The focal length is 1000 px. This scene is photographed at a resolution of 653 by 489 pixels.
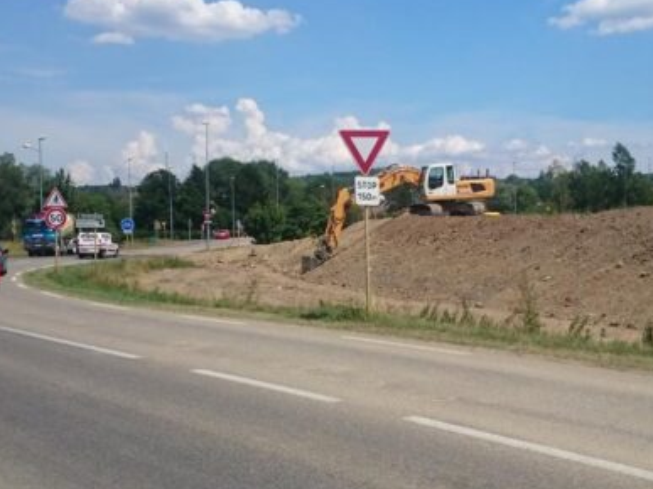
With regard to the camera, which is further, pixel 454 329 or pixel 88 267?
pixel 88 267

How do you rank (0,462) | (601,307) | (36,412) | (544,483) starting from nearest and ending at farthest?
(544,483) < (0,462) < (36,412) < (601,307)

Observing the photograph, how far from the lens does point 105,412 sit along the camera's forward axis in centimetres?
1033

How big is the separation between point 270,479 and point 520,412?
323 cm

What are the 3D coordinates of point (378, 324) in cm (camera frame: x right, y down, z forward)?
(102, 156, 1943)

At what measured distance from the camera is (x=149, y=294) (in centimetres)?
3229

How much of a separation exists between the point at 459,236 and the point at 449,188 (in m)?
6.12

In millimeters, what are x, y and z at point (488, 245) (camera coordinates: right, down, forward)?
(6583, 37, 40144)

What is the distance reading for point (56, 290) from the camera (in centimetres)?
3464

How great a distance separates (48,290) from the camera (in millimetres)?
34668

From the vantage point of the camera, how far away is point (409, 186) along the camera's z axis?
51198mm

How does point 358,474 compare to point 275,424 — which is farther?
point 275,424

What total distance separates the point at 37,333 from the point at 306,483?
13374 millimetres

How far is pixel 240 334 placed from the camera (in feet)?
59.5

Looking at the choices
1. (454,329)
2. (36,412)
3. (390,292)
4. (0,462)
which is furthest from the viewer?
(390,292)

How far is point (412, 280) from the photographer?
132 ft

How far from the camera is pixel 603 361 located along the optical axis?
13.4 m

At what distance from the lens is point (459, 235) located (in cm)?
4255

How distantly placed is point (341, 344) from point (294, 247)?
40689mm

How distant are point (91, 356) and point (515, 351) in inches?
249

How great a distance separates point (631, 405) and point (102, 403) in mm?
5541

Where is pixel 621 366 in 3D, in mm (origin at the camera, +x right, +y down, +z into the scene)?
(3916, 1628, 12949)

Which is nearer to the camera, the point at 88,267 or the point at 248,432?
the point at 248,432
